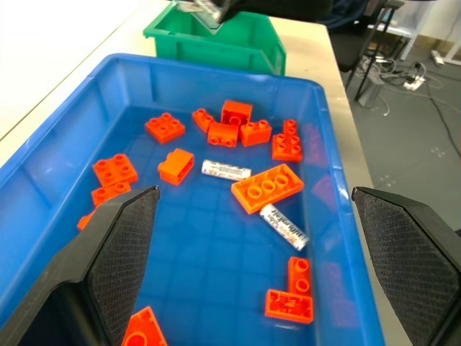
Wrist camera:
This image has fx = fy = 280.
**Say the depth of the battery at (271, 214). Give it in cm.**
Close to 23.0 cm.

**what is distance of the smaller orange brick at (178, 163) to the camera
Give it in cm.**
Estimated at 25.6 cm.

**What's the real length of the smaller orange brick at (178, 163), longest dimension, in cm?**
Roughly 3.3 cm.

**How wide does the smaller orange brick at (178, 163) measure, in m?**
0.024 m, roughly.

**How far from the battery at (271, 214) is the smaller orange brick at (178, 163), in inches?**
Straight line: 3.7 in.

